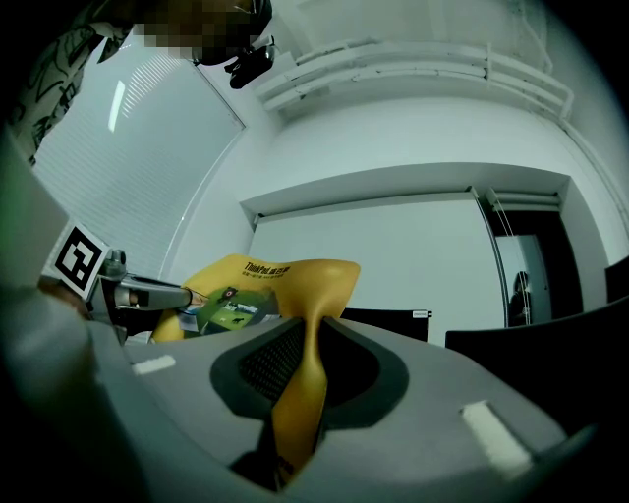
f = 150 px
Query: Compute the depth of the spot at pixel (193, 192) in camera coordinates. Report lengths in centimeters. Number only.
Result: 61.8
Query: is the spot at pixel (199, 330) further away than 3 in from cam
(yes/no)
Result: yes
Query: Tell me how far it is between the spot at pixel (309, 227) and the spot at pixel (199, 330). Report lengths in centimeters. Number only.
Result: 65.6
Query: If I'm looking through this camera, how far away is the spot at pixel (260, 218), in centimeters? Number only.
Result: 94.4
